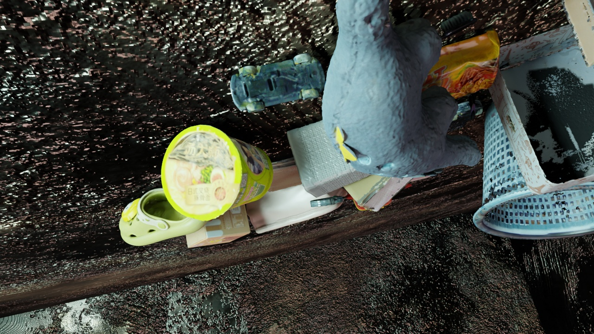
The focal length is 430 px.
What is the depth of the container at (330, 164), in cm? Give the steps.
Opposite edges: (311, 123), (338, 188)
Actual size across the view ≈ 9.9 cm
Size in pixels = √((338 − 311)² + (188 − 123)²) = 70 px
Depth = focal length × actual size / size in pixels = 430 × 9.9 / 70 = 60.8 cm
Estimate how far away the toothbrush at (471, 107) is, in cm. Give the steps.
Opposite edges: (471, 93), (471, 119)
Actual size across the view ≈ 3.1 cm
Size in pixels = 119 − 93 = 26 px
Depth = focal length × actual size / size in pixels = 430 × 3.1 / 26 = 51.3 cm
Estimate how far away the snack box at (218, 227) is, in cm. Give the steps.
Opposite edges: (187, 244), (247, 218)
Actual size across the view ≈ 12.4 cm
Size in pixels = √((247 − 187)² + (244 − 218)²) = 65 px
Depth = focal length × actual size / size in pixels = 430 × 12.4 / 65 = 82.0 cm
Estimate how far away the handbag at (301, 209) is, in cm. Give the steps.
Opposite edges: (249, 217), (344, 189)
Actual size across the view ≈ 21.5 cm
Size in pixels = √((344 − 249)² + (217 − 189)²) = 99 px
Depth = focal length × actual size / size in pixels = 430 × 21.5 / 99 = 93.4 cm
